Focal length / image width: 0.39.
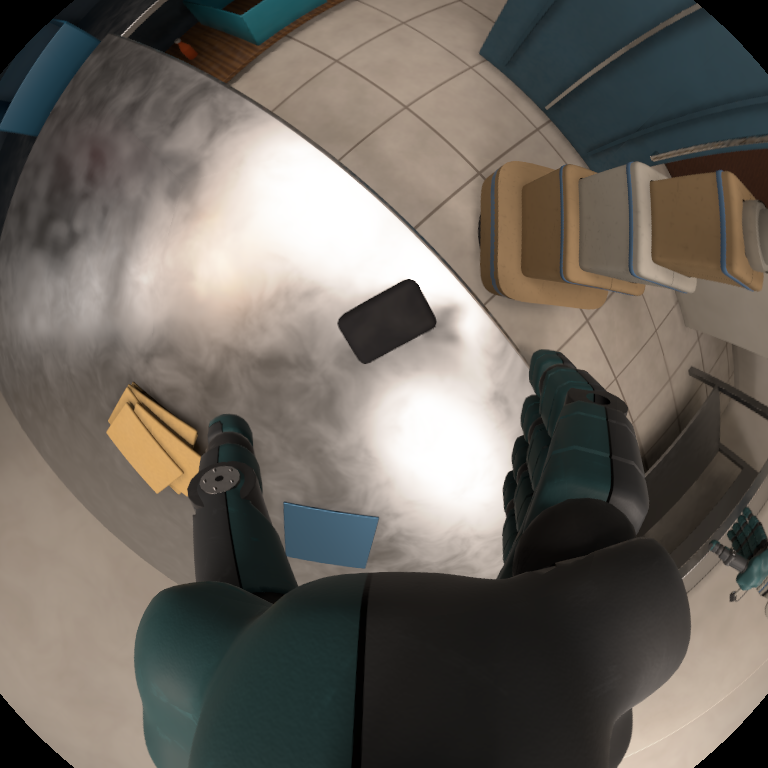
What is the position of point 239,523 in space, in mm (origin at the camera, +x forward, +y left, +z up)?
(85, 49, -47)

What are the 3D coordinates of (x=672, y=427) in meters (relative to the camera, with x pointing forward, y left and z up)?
(1.379, -2.037, -0.307)

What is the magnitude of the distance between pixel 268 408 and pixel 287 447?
2.07 inches

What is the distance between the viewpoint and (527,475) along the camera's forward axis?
0.450 ft

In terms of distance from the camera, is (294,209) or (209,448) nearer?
(209,448)

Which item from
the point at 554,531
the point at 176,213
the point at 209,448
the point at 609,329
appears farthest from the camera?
the point at 609,329

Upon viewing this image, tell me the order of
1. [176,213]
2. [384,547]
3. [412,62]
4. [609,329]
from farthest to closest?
1. [609,329]
2. [412,62]
3. [384,547]
4. [176,213]

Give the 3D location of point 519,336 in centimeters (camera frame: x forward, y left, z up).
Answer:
(115.0, -56.9, 19.9)

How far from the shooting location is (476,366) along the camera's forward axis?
0.977ft

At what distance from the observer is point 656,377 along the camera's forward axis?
123.5 centimetres

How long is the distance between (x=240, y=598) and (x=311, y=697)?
3.6 cm

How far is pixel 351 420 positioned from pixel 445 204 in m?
0.994

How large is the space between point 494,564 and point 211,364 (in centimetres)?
53.0

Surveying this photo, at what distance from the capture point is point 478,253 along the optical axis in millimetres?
1028

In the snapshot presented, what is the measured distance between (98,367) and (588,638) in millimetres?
509

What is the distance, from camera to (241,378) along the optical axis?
0.297 metres

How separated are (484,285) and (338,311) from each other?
3.052ft

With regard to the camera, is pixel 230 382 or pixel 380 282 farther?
pixel 230 382

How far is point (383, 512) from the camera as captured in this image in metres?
0.369

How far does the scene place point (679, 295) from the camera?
3.356ft

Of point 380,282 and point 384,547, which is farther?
point 384,547

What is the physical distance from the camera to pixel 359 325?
0.251 m

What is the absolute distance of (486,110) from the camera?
793 millimetres
